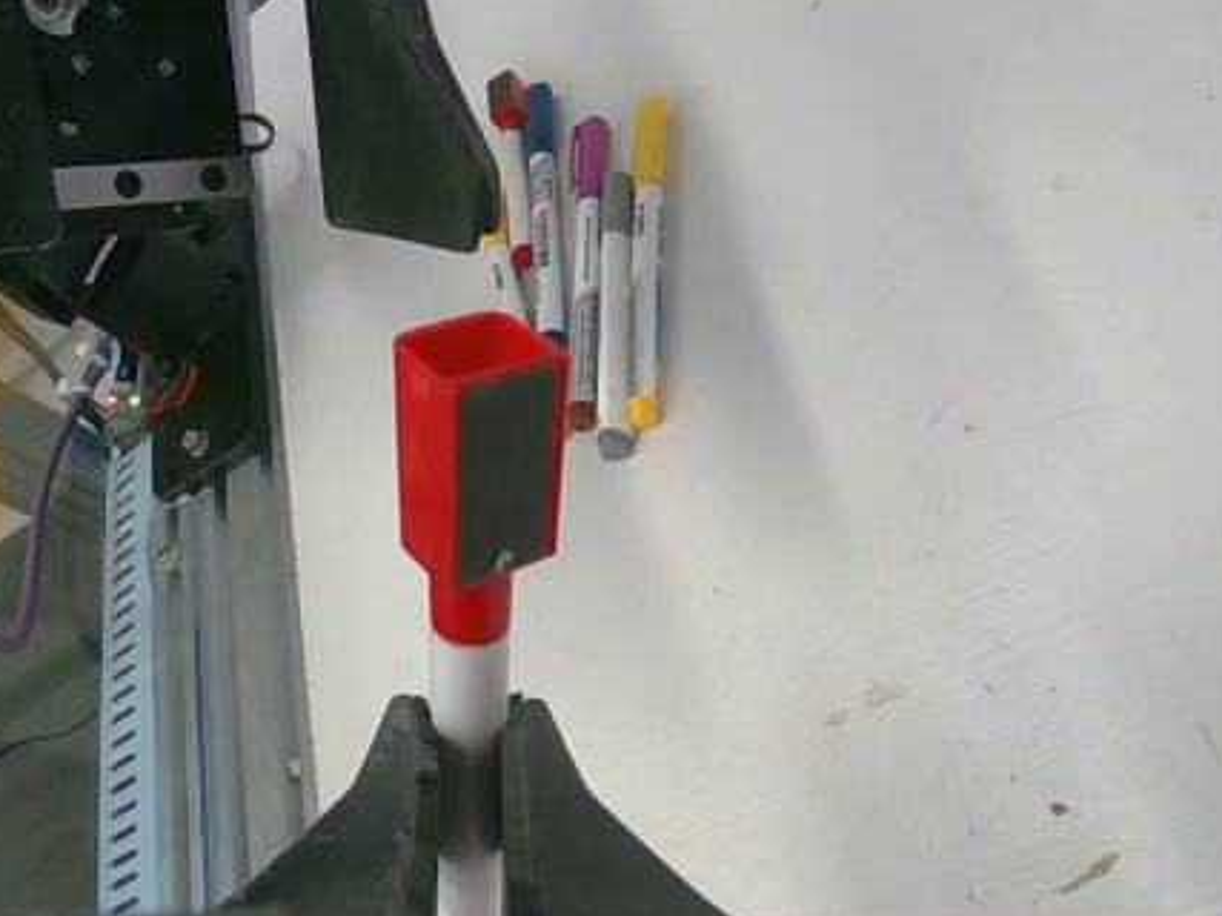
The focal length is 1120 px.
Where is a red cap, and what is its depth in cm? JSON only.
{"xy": [479, 385], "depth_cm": 9.9}
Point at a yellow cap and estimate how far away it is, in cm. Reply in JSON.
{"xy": [651, 124], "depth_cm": 42.2}
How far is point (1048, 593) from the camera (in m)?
0.289
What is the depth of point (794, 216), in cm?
38.0
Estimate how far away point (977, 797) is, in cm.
28.1
